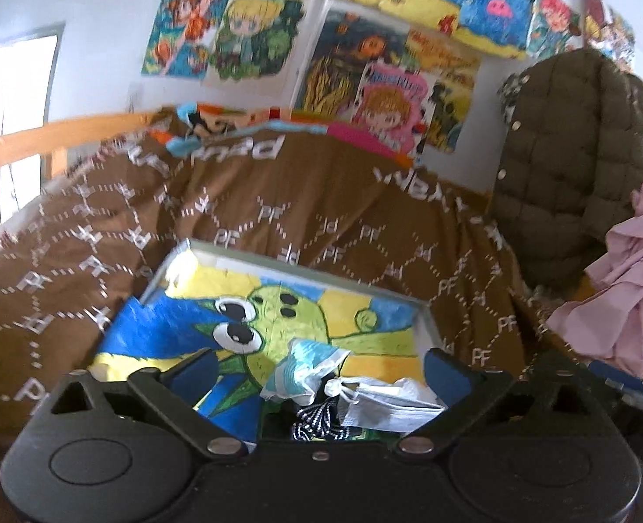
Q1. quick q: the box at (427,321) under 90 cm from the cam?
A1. yes

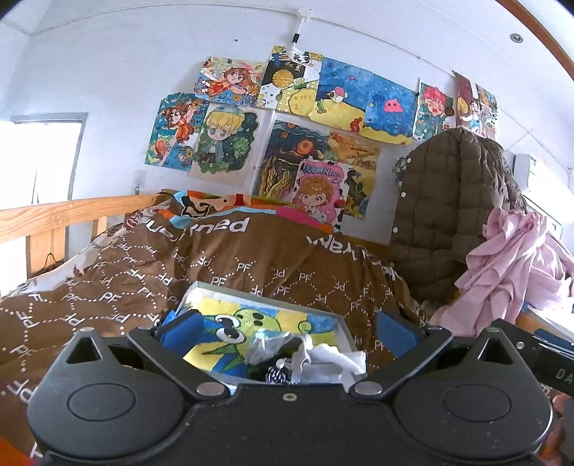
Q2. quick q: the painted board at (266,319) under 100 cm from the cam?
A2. yes

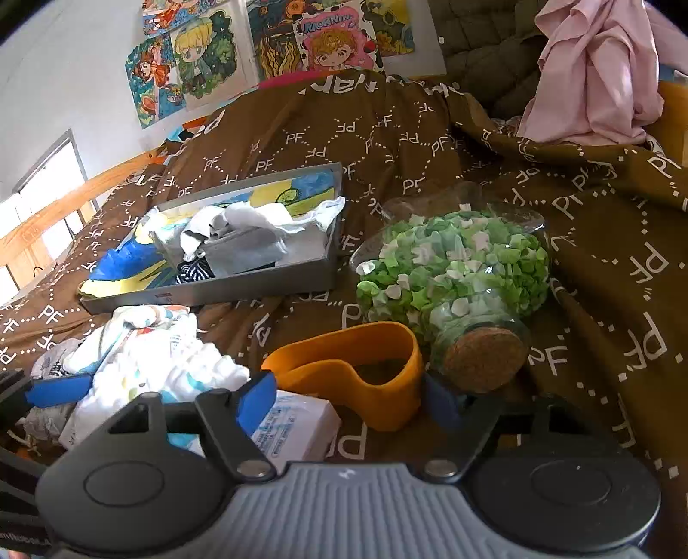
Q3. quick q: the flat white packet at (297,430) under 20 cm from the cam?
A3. yes

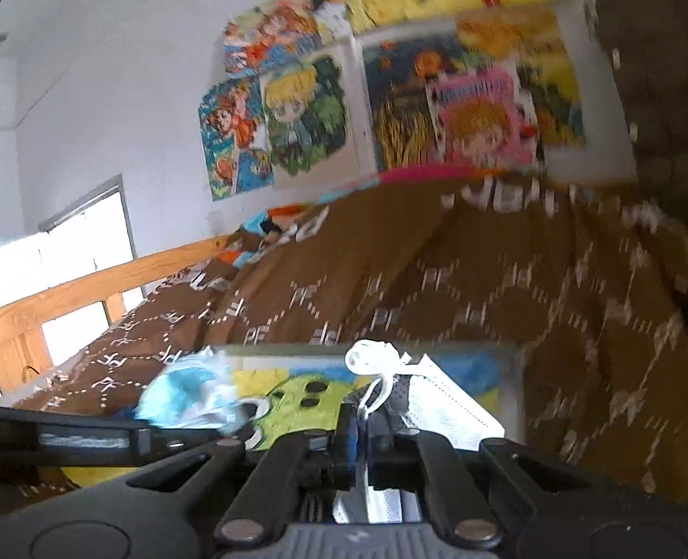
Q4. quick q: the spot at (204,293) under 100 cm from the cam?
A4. yes

